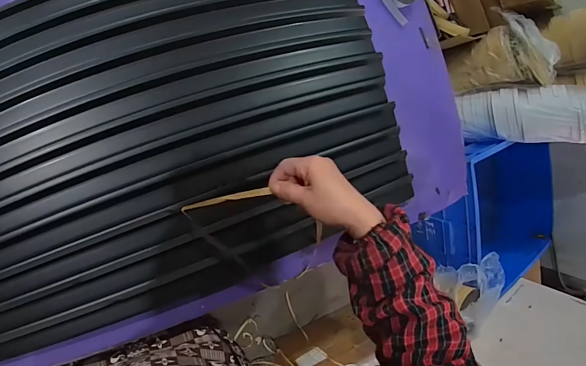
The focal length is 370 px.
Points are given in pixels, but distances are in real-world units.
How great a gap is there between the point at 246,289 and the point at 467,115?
1224mm

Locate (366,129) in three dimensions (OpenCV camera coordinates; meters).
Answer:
(0.117, -0.082, 0.566)

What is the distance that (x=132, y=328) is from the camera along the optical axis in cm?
42.0

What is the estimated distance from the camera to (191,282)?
445 mm

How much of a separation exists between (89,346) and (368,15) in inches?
25.28

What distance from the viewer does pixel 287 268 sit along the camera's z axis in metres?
0.524

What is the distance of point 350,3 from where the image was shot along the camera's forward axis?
542mm

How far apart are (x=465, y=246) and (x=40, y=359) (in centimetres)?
134.6

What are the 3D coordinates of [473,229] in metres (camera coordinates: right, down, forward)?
(0.666, 0.138, 1.224)

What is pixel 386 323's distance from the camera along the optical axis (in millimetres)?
359

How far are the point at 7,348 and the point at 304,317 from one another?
1139 millimetres

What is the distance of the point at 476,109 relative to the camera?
1.320m

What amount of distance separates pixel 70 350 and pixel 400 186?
1.804 ft

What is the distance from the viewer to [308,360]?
1.163 meters

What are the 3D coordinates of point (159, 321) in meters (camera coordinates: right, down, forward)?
(-0.170, 0.184, 0.440)

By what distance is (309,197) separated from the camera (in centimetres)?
37.6

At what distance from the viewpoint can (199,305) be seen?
0.472 metres
